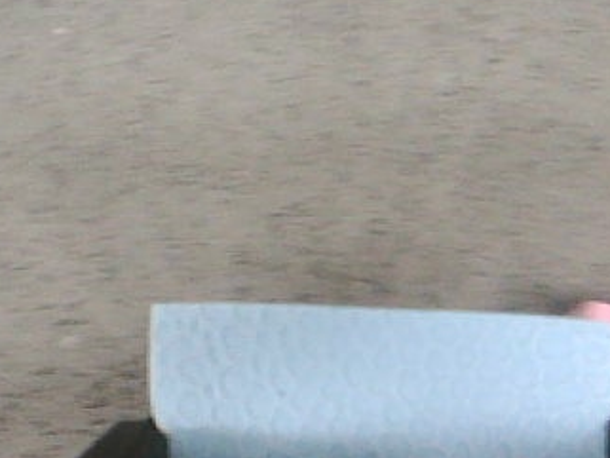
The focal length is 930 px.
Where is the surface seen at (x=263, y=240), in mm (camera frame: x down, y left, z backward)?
(4, 14, -317)

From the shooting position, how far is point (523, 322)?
111 mm

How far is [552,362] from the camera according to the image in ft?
0.361

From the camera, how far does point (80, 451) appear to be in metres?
0.296

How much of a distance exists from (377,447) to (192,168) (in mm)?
225

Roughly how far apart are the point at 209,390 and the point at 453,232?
0.216m

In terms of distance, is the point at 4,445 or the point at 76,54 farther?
the point at 76,54

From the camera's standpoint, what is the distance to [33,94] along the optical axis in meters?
0.333

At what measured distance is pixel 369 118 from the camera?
13.02 inches

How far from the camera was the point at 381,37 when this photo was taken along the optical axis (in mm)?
340

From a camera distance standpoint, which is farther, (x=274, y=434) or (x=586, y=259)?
(x=586, y=259)

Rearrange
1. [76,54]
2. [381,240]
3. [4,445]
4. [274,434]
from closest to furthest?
[274,434], [4,445], [381,240], [76,54]

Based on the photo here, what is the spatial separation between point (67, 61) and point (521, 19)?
0.536ft

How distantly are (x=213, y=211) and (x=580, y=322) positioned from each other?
22.0cm

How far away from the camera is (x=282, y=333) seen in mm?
112

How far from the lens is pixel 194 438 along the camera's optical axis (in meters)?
0.112

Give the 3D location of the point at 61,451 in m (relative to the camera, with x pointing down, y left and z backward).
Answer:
(0.069, 0.075, -0.296)

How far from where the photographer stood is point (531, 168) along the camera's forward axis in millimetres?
325

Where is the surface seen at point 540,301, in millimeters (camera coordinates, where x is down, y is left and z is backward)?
(24, -80, -310)

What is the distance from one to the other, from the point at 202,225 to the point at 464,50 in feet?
0.375

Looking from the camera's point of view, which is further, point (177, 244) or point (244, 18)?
point (244, 18)

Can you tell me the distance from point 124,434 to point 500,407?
0.145 ft

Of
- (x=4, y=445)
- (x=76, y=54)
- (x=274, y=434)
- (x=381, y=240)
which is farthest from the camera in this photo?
(x=76, y=54)
